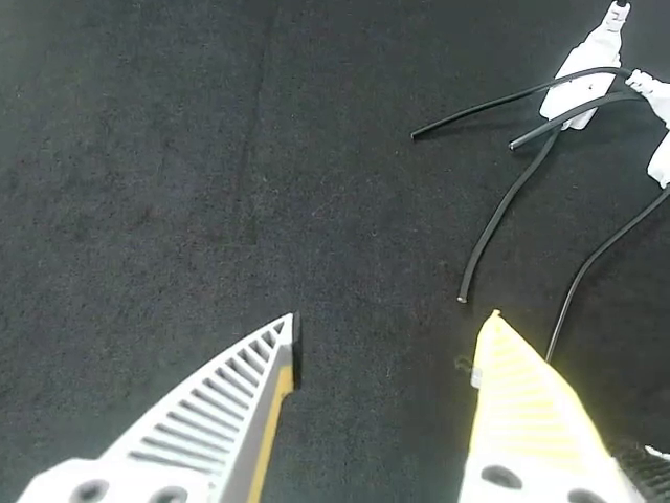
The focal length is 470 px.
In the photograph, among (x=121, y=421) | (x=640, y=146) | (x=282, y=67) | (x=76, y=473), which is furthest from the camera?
(x=282, y=67)

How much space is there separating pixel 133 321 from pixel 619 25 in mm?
304

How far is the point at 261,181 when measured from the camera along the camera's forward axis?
277mm

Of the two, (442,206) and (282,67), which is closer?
(442,206)

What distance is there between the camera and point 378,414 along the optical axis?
8.70 inches

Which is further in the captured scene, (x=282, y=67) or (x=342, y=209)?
(x=282, y=67)

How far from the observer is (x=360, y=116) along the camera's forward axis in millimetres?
291

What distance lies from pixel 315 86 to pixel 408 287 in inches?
5.69

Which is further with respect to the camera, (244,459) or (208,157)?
(208,157)

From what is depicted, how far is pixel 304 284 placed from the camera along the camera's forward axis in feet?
0.817

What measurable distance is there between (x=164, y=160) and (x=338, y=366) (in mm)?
160

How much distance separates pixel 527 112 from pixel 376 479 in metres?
0.221

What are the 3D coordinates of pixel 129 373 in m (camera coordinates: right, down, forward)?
(-0.096, 0.063, 0.236)

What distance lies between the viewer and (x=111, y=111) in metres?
0.304

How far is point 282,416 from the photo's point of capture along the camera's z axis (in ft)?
0.731

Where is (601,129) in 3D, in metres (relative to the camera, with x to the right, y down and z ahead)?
(0.162, -0.068, 0.278)

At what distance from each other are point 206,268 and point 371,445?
0.122m

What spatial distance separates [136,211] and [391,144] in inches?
6.01

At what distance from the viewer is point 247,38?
324 mm

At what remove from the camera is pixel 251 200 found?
0.891ft

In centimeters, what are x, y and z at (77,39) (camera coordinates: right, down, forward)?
(-17.1, -14.4, 33.3)

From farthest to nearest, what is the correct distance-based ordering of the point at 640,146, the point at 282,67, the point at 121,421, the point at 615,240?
the point at 282,67, the point at 640,146, the point at 615,240, the point at 121,421

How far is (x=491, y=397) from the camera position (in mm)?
96
